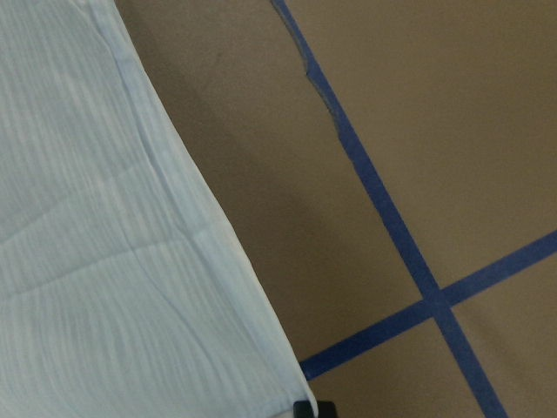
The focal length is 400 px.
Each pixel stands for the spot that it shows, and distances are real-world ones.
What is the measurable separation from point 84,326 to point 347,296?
0.136m

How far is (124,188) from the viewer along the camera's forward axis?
0.691ft

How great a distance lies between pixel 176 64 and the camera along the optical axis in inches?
9.17

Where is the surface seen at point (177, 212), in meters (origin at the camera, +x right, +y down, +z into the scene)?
(-0.052, 0.003, 0.207)

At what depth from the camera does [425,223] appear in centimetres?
21.6

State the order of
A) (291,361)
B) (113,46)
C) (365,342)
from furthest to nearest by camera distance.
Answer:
(113,46) → (365,342) → (291,361)

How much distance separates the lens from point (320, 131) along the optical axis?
225mm

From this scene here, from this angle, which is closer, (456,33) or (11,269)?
(11,269)

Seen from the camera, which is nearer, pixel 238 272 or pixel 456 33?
pixel 238 272

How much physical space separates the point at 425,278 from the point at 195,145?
144 mm

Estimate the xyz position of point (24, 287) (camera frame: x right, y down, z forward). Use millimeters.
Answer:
(-133, 42, 209)

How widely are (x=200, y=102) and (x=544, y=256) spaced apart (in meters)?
0.204

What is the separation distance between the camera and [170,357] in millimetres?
199

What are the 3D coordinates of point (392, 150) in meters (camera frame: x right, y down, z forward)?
(0.062, -0.032, 0.222)

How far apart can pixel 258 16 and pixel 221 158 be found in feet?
0.289

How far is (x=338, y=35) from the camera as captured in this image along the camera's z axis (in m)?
0.233

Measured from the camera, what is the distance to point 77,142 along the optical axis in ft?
0.712

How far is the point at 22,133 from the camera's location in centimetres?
22.1

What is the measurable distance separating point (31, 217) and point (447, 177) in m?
0.224

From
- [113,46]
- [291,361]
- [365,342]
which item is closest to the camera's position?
[291,361]

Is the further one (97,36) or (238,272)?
(97,36)

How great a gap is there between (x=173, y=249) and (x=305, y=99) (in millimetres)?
110

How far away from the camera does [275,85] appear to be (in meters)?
0.230
